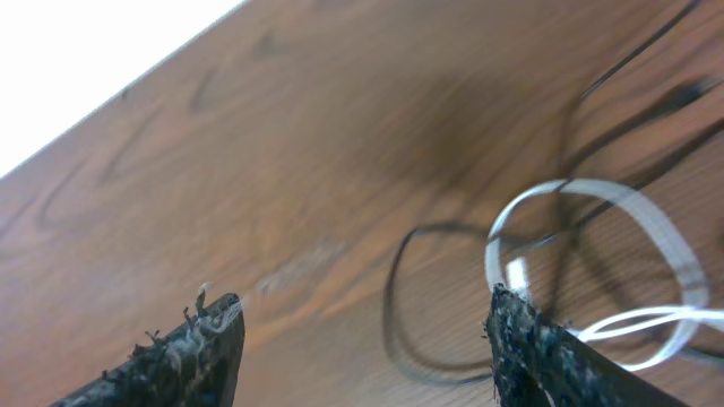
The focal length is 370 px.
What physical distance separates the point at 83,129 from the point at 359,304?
1.387 feet

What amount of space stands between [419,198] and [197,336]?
0.219 meters

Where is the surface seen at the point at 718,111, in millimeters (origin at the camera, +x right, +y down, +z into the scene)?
(220, -55, 222)

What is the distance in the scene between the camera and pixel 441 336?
24.6cm

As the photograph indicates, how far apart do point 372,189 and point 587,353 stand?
23.3 cm

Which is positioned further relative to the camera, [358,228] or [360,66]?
[360,66]

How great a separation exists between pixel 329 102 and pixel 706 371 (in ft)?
1.009

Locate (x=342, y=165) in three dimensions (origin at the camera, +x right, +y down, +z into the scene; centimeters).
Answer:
(-1.4, -3.0, 30.7)

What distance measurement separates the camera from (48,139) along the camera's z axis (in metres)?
0.447

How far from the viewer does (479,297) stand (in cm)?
24.4

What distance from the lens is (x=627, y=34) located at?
25.3cm

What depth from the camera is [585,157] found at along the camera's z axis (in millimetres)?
242

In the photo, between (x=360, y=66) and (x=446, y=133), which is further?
(x=360, y=66)

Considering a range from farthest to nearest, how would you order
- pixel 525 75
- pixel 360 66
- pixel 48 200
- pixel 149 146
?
pixel 48 200, pixel 149 146, pixel 360 66, pixel 525 75

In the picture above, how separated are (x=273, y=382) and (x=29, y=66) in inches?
15.55

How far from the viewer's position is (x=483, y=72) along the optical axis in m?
0.284

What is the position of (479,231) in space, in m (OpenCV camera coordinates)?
(0.084, 0.020, 0.254)

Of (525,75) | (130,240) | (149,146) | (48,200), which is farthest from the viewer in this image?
(48,200)

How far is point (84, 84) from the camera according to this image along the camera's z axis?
1.333 feet

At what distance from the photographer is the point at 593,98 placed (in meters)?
0.250

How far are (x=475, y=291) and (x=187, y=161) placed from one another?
0.302 meters

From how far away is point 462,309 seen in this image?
0.246 metres
